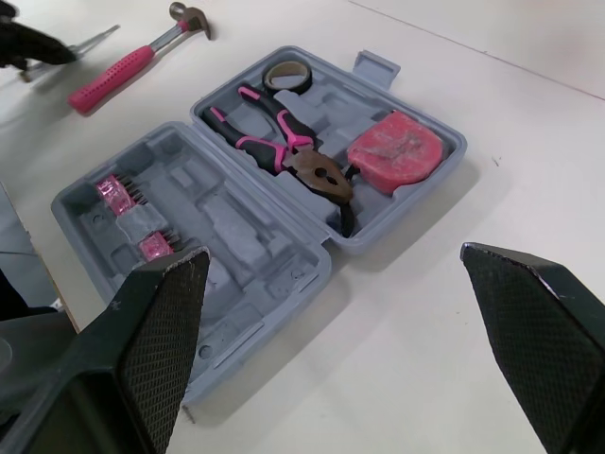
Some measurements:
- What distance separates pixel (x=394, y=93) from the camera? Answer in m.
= 0.315
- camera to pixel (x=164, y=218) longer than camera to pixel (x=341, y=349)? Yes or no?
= yes
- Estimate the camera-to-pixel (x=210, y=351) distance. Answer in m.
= 0.213
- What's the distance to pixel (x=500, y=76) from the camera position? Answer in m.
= 0.306
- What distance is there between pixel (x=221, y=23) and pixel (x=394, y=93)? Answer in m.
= 0.238
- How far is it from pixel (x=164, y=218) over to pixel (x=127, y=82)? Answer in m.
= 0.212
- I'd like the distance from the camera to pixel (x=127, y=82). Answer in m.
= 0.392
